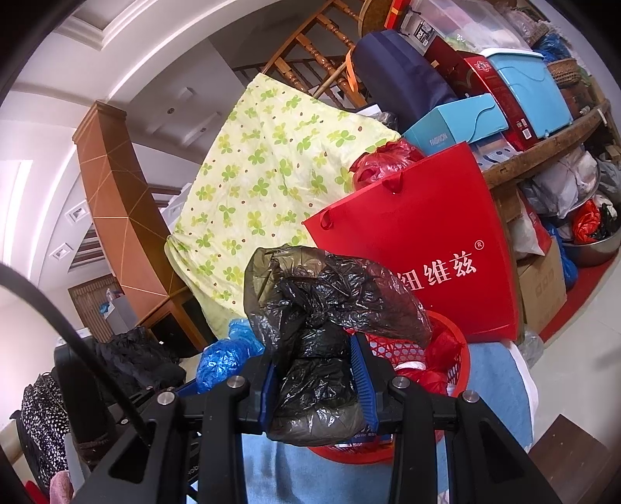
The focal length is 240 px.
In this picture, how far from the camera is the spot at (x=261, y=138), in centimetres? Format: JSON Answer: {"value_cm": 116}
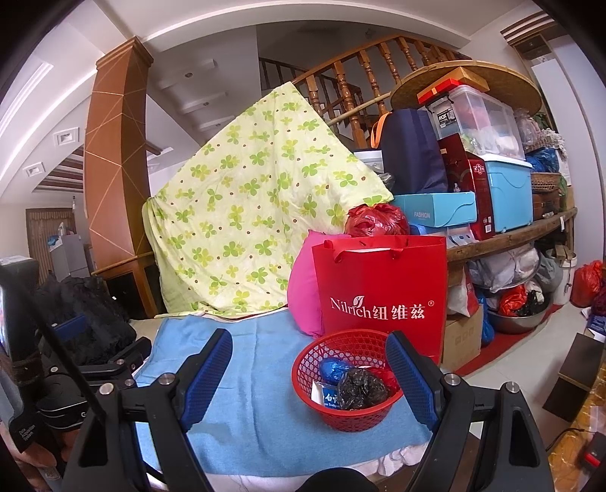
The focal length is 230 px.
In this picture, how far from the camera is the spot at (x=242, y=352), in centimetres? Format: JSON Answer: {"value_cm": 76}
